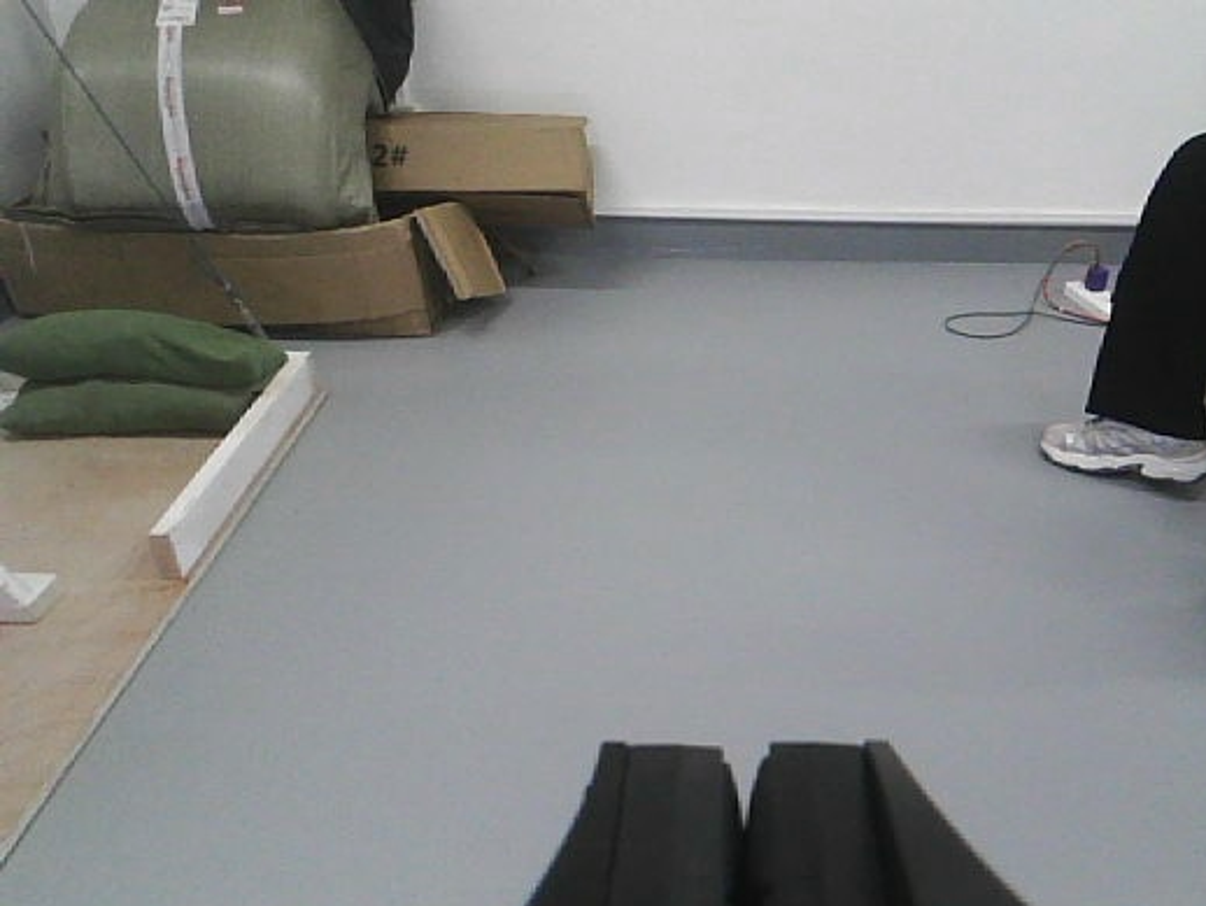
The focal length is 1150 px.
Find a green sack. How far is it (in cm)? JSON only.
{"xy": [75, 343], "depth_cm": 199.0}
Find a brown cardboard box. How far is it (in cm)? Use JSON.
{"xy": [520, 168], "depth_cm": 257.6}
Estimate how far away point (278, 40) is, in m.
2.30
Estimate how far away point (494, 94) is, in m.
2.79
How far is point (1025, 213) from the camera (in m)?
2.92
